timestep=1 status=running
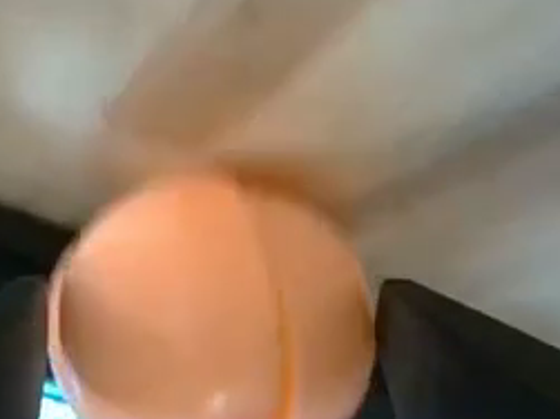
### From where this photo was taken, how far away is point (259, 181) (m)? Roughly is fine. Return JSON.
{"estimate_m": 0.13}

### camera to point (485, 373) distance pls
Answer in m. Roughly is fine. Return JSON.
{"estimate_m": 0.08}

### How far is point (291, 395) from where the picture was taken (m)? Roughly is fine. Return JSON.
{"estimate_m": 0.10}

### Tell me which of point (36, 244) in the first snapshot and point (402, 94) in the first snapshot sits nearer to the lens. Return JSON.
{"estimate": "point (402, 94) in the first snapshot"}

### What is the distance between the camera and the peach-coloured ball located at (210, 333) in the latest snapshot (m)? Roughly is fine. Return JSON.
{"estimate_m": 0.11}

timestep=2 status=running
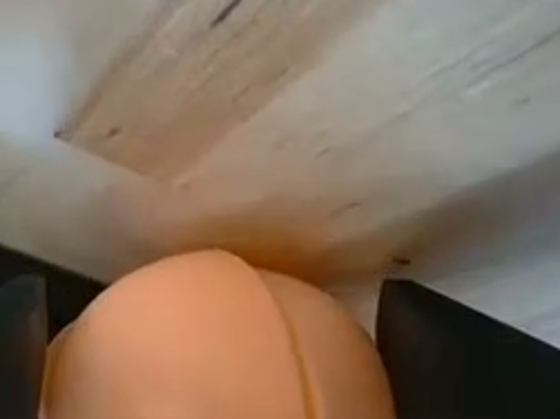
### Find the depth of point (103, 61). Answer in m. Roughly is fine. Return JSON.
{"estimate_m": 0.08}

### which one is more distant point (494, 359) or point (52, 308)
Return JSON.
{"estimate": "point (52, 308)"}

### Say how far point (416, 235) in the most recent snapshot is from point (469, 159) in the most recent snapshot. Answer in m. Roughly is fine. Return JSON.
{"estimate_m": 0.02}

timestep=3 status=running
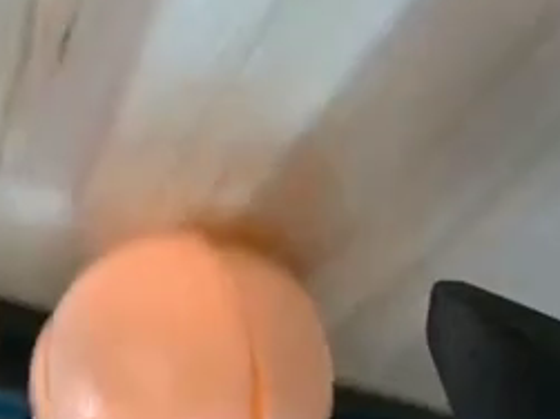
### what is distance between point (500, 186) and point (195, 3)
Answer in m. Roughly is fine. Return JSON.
{"estimate_m": 0.06}

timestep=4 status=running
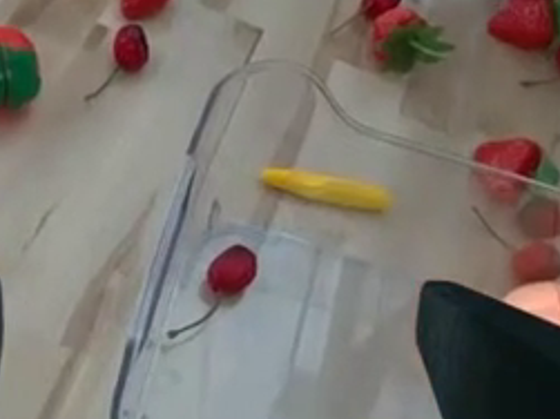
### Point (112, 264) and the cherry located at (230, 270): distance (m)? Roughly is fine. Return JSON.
{"estimate_m": 0.06}

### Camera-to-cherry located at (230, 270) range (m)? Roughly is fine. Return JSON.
{"estimate_m": 0.33}

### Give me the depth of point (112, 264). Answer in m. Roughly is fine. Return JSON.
{"estimate_m": 0.33}

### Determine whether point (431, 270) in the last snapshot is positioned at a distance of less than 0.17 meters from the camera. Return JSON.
{"estimate": false}

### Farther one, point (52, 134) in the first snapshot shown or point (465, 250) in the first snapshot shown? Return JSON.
{"estimate": "point (465, 250) in the first snapshot shown"}

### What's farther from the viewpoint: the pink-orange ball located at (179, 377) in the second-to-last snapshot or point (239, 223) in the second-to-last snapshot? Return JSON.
{"estimate": "point (239, 223) in the second-to-last snapshot"}

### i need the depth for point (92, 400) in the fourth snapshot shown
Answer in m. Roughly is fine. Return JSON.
{"estimate_m": 0.30}

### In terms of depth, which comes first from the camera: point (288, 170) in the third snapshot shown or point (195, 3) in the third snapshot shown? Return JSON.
{"estimate": "point (195, 3) in the third snapshot shown"}

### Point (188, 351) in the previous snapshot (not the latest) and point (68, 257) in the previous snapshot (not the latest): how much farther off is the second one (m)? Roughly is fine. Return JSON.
{"estimate_m": 0.03}

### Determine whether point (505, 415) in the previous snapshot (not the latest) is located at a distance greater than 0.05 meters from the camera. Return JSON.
{"estimate": true}

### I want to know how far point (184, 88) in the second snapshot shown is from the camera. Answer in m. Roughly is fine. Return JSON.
{"estimate_m": 0.08}

